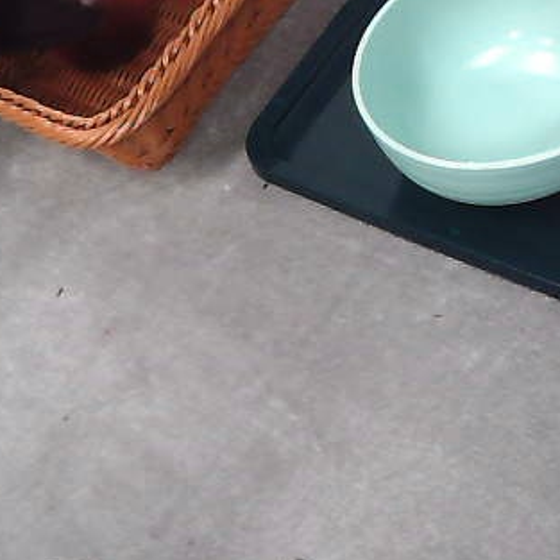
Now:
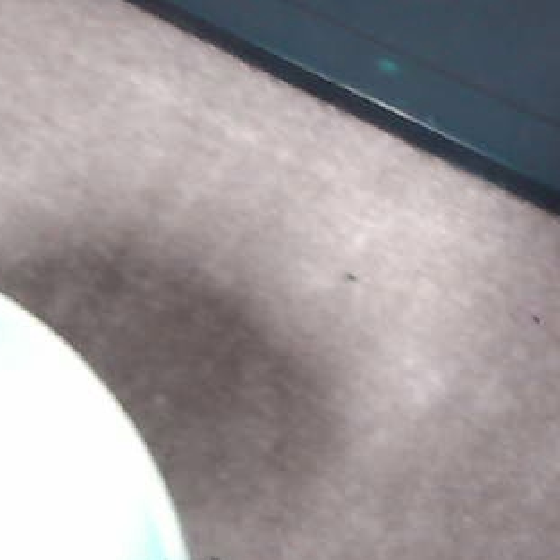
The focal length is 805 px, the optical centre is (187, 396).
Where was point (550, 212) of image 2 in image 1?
[528, 287]
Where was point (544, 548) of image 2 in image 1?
[524, 424]
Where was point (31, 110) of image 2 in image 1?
[294, 253]
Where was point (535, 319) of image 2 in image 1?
[521, 330]
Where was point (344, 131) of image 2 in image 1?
[436, 258]
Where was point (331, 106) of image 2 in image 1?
[431, 249]
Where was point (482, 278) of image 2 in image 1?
[497, 314]
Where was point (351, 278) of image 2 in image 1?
[437, 315]
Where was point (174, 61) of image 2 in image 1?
[361, 233]
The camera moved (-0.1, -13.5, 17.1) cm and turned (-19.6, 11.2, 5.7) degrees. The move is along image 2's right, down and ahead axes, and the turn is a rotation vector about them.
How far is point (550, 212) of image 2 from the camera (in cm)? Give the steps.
Match in image 1: (528, 287)
Lens distortion: small
Without the rotation = (528, 287) rotated by (19.6, -11.2, -5.7) degrees = (355, -32)
Shift in y = -32 - 212 = -244 px
Pixels from centre = -32 - 396 = -428 px
Depth = (focal length * move down - pixels from centre * move ahead) / shift = (805 * (-13.5) - (-428) * 17.1) / (-244) = (-10867.5 - (-7318.8)) / (-244) = -3548.7 / (-244) = 14.5 cm
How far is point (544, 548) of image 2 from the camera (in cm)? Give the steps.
Match in image 1: (524, 424)
Lens distortion: small
Without the rotation = (524, 424) rotated by (19.6, -11.2, -5.7) degrees = (350, 121)
Shift in y = 121 - 548 = -427 px
Pixels from centre = 121 - 396 = -275 px
Depth = (focal length * move down - pixels from centre * move ahead) / shift = (805 * (-13.5) - (-275) * 17.1) / (-427) = (-10867.5 - (-4702.5)) / (-427) = -6165 / (-427) = 14.4 cm
